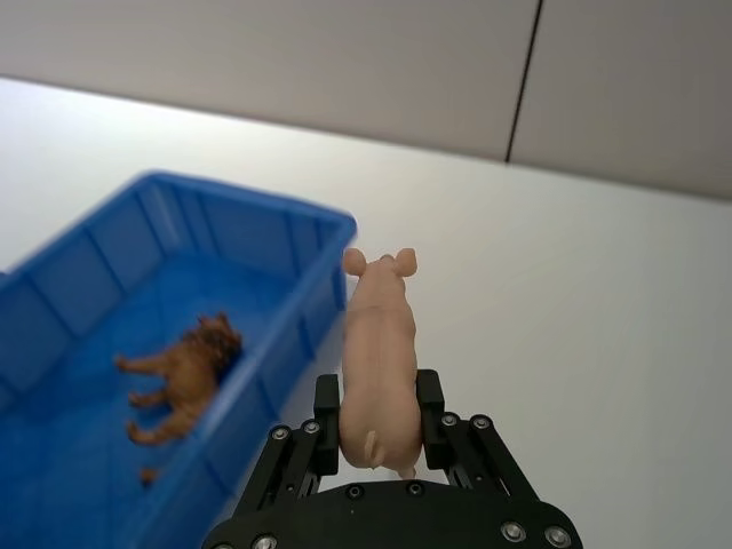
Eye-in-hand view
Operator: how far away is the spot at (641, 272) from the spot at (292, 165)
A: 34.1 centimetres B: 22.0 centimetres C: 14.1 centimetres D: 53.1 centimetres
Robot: A
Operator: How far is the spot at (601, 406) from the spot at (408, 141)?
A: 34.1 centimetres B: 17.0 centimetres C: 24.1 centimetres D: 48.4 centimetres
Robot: A
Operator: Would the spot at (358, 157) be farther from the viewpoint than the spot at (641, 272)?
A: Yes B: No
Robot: A
